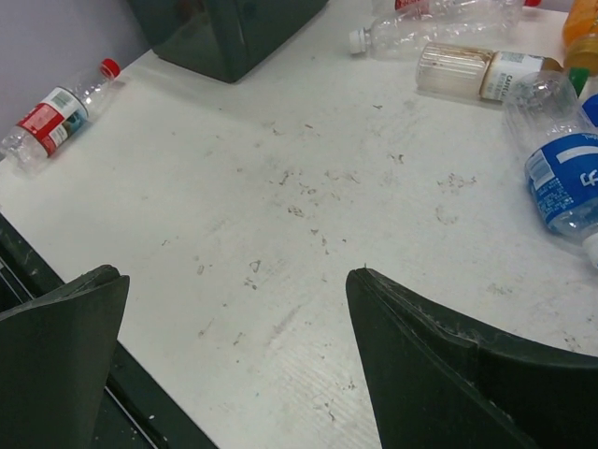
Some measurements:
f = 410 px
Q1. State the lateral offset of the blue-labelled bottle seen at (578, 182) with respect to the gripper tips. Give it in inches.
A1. My estimate is 11.2 inches right.

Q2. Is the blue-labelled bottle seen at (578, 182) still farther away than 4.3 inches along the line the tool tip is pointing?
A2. yes

